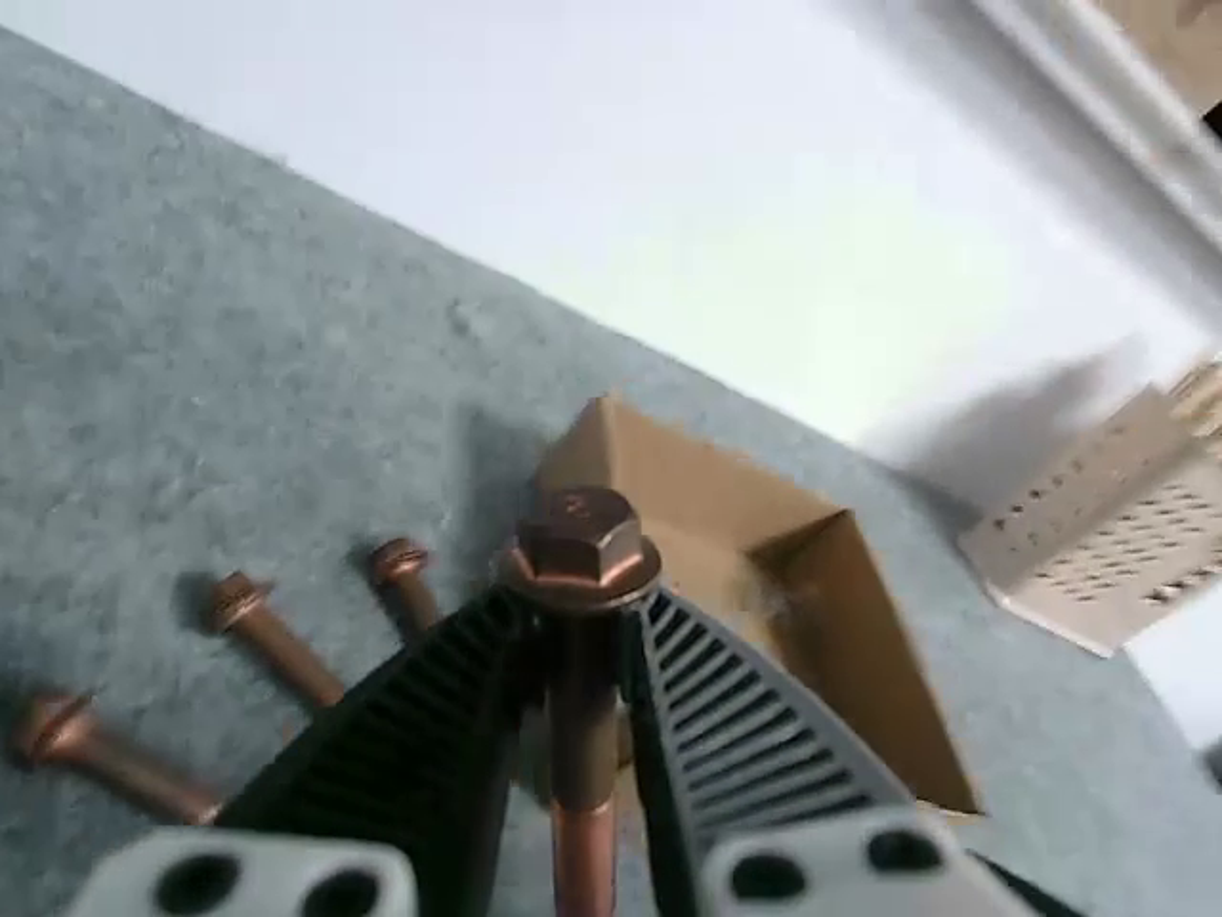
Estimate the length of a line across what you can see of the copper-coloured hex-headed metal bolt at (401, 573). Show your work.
Physical size ≈ 3.0 cm
Edges: (395, 539), (411, 627)
Size in the image = √((411 - 395)² + (627 - 539)²) = 89 px
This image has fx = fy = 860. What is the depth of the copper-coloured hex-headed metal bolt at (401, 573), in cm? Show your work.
Distance from the camera = focal length · physical size / size in the image = 860 · 3.0 / 89 = 29.0 cm
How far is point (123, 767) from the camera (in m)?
0.198
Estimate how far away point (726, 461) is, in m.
0.395
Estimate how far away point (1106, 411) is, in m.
0.673
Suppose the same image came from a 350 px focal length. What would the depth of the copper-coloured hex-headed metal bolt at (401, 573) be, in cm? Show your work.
Distance from the camera = focal length · physical size / size in the image = 350 · 3.0 / 89 = 11.8 cm
